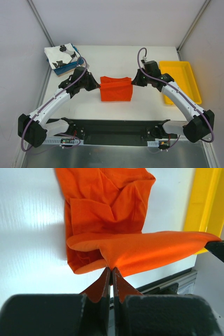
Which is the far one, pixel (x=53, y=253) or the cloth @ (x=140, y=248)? pixel (x=53, y=253)
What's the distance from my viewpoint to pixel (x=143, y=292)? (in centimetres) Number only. 48.2
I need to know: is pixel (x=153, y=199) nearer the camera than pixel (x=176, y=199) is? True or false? True
